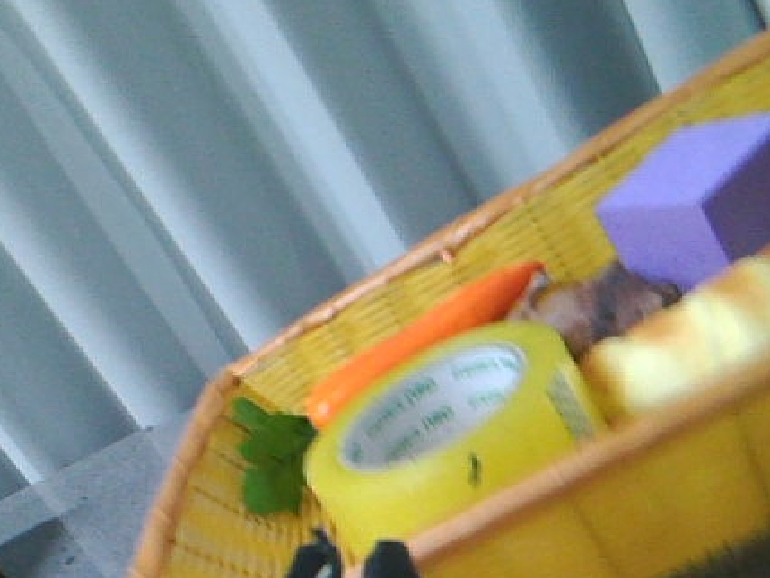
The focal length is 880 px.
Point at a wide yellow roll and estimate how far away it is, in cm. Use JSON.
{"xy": [370, 469], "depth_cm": 31.5}
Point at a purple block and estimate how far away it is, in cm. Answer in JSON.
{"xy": [717, 191], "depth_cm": 34.3}
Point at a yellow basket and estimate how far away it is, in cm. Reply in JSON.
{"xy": [688, 481], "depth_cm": 22.9}
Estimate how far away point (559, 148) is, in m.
0.642
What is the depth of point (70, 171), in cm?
73.4
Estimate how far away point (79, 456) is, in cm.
82.1
